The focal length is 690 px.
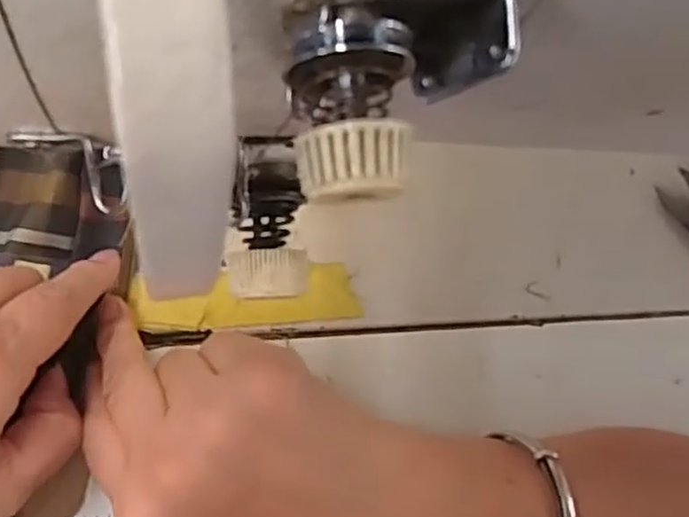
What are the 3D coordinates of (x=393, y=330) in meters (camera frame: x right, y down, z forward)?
(0.020, 0.033, 0.312)

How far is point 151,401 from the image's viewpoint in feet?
0.73

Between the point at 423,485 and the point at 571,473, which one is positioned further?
the point at 571,473

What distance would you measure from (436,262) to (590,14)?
215mm

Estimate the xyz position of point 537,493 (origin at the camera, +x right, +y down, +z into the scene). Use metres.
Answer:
(0.065, 0.082, 0.251)

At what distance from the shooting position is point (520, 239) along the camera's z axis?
0.33 metres

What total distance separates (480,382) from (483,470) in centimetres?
7.0

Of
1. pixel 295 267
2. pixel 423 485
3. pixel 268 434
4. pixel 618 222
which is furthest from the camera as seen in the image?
pixel 618 222

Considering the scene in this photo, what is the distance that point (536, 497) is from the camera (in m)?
0.25

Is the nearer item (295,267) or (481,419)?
(295,267)

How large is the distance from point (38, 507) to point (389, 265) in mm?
178

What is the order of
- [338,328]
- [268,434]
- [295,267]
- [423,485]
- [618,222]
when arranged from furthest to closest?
1. [618,222]
2. [338,328]
3. [423,485]
4. [268,434]
5. [295,267]

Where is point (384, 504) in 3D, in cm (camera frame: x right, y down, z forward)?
(1.2, 8.5, 23.9)

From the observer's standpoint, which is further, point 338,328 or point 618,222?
point 618,222

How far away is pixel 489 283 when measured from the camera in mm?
323

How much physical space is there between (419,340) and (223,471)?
0.427ft

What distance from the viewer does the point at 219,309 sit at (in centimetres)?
29.1

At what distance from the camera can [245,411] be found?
212 millimetres

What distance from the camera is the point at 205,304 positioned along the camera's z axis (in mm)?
288

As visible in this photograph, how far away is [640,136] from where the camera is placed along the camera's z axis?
14.7 centimetres

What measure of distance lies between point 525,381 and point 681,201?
0.354ft

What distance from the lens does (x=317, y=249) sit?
1.010 feet
